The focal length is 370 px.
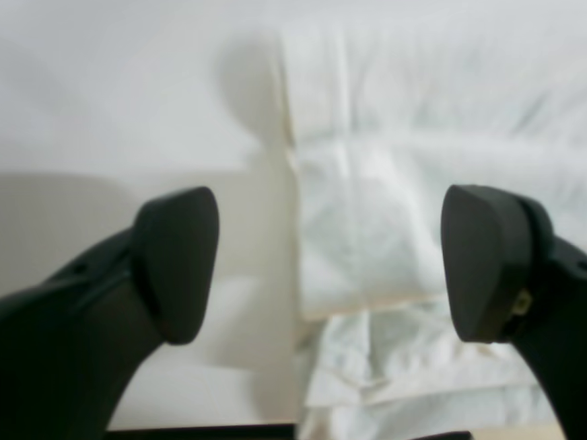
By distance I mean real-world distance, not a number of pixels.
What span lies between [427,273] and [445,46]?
0.296 feet

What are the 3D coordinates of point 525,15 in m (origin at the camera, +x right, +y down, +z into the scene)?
(0.088, -0.078, 0.131)

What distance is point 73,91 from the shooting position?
0.15m

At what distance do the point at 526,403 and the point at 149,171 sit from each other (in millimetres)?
198

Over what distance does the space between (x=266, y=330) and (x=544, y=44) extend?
6.40 inches

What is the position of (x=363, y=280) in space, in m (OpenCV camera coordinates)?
(0.030, 0.026, 0.152)

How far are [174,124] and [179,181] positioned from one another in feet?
0.07

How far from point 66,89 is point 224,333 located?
4.54 inches

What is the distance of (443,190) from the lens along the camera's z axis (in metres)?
0.14

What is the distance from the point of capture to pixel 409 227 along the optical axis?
0.14 m

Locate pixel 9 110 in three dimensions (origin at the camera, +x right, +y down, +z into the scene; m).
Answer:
(-0.110, -0.043, 0.158)

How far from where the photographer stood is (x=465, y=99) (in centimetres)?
13.8

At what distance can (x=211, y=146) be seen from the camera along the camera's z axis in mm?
151

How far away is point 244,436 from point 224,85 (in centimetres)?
15.7

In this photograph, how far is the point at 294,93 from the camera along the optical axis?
0.473 feet

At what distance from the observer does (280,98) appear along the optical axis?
0.476 feet

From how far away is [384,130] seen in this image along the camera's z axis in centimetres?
14.2

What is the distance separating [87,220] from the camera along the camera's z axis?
0.531 ft
